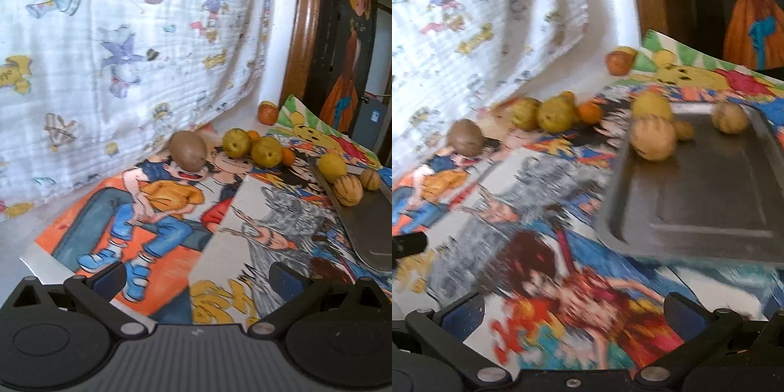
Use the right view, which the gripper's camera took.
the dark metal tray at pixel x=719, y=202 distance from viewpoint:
251 millimetres
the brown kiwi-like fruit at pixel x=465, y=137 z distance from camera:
369 millimetres
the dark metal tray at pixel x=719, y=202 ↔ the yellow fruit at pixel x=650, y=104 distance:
163 millimetres
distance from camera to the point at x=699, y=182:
277 millimetres
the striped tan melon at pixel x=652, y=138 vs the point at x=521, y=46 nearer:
the striped tan melon at pixel x=652, y=138
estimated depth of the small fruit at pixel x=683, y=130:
336 millimetres
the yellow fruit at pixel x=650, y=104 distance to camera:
346 millimetres
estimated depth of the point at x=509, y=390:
46 millimetres
